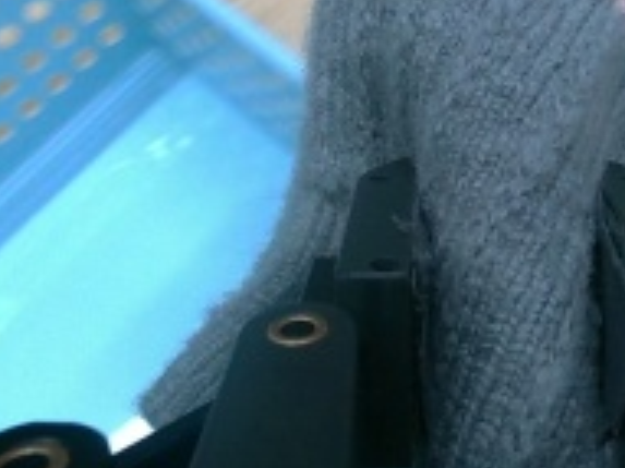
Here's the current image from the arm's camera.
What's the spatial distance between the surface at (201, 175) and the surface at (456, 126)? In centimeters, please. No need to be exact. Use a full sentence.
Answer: The 3D distance between the surface at (201, 175) and the surface at (456, 126) comes to 23 centimeters.
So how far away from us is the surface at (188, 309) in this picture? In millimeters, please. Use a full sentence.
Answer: The distance from the camera to the surface at (188, 309) is 297 millimeters.
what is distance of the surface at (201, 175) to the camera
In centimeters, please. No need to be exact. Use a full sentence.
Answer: Measured from the camera, the surface at (201, 175) is 32 centimeters away.
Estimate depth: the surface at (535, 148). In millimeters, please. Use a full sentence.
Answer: The distance between the lens and the surface at (535, 148) is 90 millimeters.
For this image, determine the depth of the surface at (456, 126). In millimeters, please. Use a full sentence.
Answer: The surface at (456, 126) is at a depth of 95 millimeters.
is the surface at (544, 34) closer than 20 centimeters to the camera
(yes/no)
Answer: Yes.
